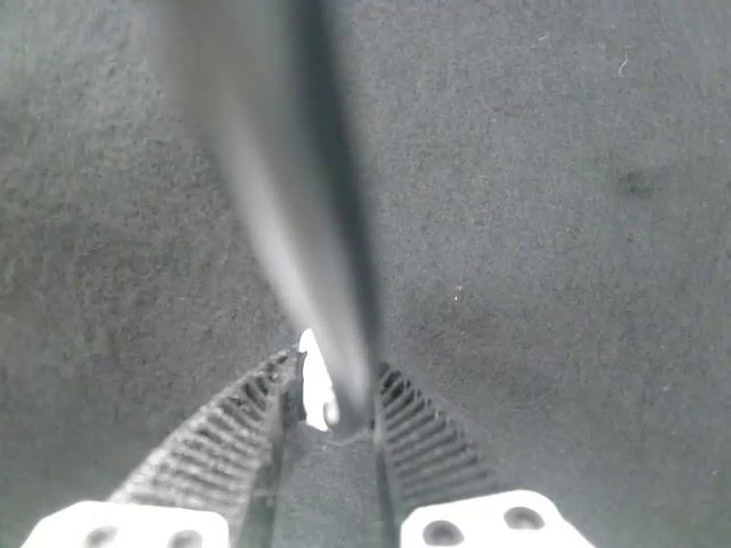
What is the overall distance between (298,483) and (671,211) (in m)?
0.164

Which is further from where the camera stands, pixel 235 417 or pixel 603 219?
pixel 603 219

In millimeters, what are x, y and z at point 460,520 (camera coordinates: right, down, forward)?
(14, 36, 74)

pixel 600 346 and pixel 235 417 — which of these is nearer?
pixel 235 417

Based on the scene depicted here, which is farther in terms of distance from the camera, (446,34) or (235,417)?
(446,34)

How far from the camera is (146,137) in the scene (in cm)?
18.0

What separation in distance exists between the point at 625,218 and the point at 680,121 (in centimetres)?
4.1

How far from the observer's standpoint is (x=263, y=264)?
17.9cm

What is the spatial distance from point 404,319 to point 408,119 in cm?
7.1

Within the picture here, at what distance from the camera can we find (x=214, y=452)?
0.290 feet

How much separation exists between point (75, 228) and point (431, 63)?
136mm

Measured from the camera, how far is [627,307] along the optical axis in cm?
18.7

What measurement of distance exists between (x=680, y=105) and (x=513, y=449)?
13.8 cm

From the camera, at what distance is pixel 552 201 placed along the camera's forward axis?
0.610ft

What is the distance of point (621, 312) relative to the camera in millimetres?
187

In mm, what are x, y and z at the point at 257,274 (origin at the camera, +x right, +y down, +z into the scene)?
(-35, 3, 181)

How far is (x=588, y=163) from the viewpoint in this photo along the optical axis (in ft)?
0.612

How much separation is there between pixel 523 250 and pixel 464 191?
3.0 centimetres

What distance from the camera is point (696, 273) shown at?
0.617 feet

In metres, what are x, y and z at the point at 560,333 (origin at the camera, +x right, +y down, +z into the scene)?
(0.072, 0.024, 0.186)

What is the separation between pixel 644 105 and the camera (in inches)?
7.38
